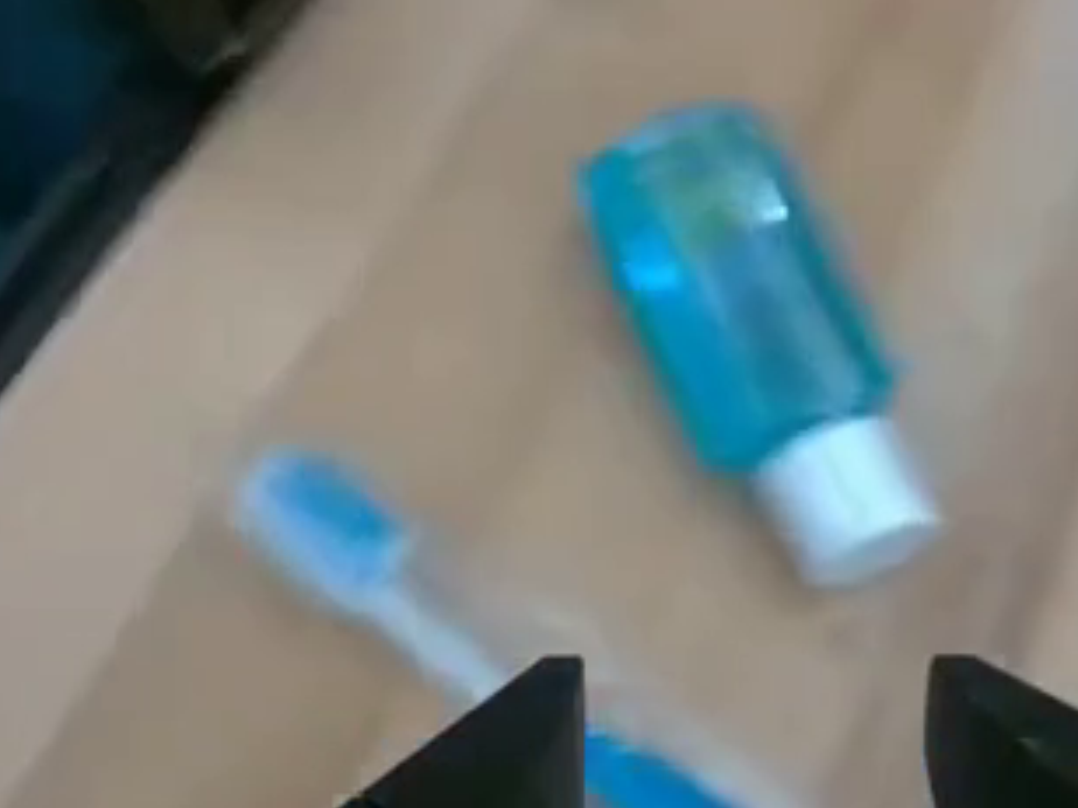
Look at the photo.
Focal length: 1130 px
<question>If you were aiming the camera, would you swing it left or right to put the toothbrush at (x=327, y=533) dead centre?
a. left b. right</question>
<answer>a</answer>
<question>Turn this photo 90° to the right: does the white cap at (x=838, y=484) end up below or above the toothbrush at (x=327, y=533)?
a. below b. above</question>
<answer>a</answer>
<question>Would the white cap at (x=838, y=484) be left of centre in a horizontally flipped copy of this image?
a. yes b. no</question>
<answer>a</answer>
